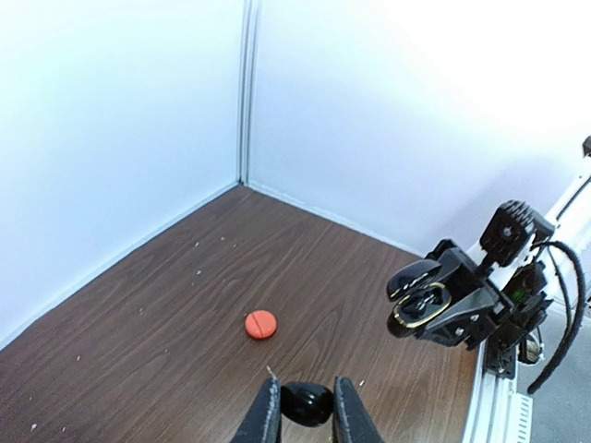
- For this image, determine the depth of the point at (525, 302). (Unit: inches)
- 12.6 in
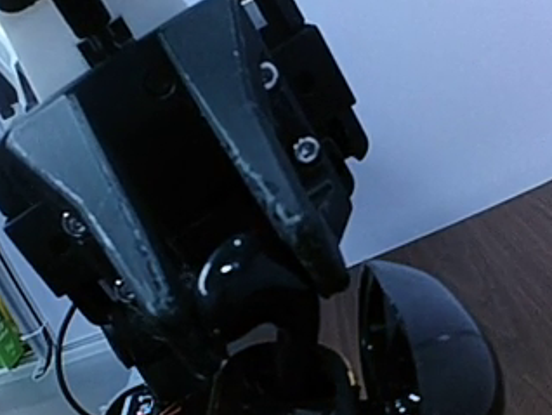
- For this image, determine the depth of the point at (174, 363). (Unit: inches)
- 22.0 in
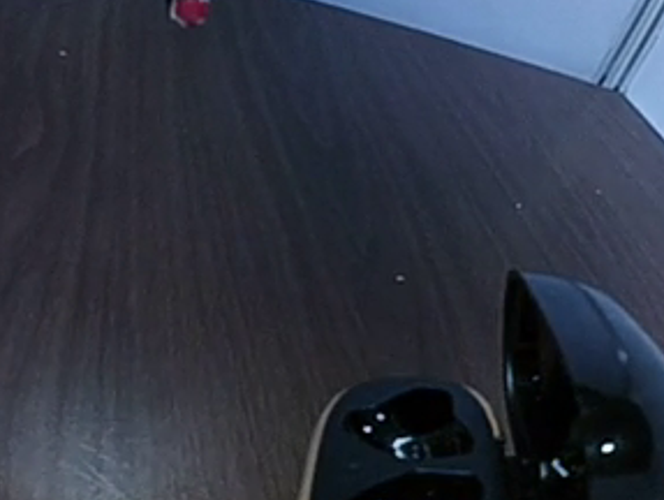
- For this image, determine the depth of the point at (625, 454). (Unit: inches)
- 2.7 in
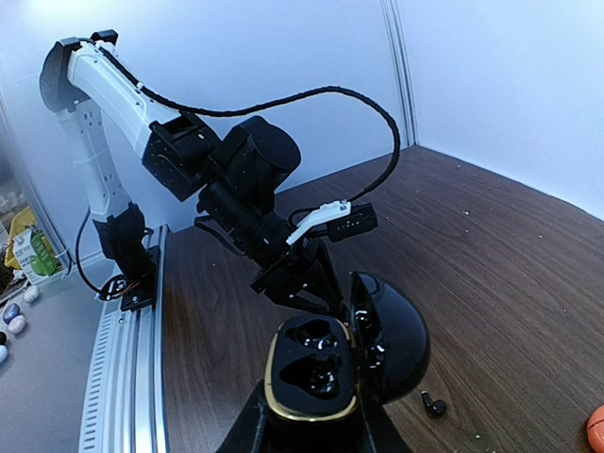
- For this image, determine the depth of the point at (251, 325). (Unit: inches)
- 15.8 in
